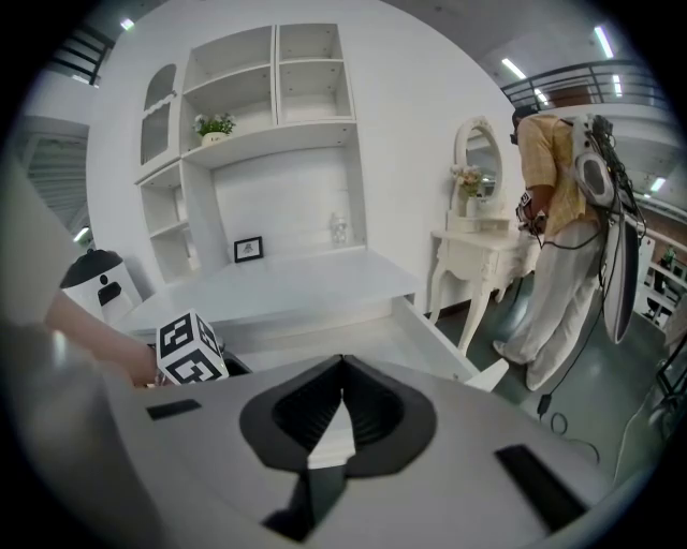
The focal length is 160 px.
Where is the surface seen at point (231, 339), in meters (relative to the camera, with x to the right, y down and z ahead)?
(-0.321, 0.180, 0.382)

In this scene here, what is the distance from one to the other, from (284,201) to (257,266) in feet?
1.187

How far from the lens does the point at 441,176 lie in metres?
0.859

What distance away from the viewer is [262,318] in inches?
11.41

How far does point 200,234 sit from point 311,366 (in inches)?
30.53

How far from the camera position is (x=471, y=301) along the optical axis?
2.475 feet

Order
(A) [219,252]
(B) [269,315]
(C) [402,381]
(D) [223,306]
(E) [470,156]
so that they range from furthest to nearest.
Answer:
1. (E) [470,156]
2. (A) [219,252]
3. (D) [223,306]
4. (B) [269,315]
5. (C) [402,381]

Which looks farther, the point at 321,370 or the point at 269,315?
the point at 269,315

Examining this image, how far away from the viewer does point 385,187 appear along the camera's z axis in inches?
32.23

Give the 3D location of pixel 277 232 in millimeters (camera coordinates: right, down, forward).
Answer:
(-351, -226, 785)

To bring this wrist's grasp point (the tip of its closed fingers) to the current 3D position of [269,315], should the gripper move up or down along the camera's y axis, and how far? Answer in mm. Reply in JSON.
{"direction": "down", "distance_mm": 25}

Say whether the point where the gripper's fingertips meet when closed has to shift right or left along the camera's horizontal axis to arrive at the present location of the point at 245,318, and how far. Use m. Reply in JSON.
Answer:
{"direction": "left", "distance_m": 0.192}

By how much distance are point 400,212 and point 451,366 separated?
863 millimetres

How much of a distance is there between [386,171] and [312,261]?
660 millimetres

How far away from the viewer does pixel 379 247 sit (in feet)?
3.081

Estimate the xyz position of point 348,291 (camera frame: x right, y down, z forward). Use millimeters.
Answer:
(7, 35, 355)

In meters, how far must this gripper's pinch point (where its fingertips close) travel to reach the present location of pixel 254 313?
0.262

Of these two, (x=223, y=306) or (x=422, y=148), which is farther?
(x=422, y=148)

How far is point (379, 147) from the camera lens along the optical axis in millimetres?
729

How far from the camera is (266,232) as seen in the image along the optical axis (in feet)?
2.534

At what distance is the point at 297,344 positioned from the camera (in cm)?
38.8

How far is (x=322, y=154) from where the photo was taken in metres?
0.694

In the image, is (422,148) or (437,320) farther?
(437,320)

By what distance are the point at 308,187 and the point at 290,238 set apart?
0.920ft

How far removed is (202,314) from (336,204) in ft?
2.433

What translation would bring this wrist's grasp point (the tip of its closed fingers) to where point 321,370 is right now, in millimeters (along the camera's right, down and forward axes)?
(-7, 1, -23)

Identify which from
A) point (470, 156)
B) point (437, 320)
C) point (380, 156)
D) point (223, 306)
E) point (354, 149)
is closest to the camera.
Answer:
point (223, 306)
